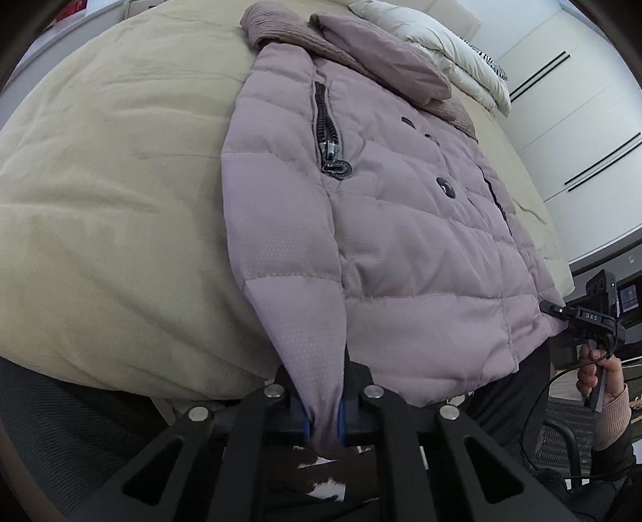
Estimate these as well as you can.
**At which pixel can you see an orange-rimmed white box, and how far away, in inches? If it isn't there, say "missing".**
missing

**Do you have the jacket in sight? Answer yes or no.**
Yes

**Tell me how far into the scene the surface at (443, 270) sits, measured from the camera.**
6.5 in

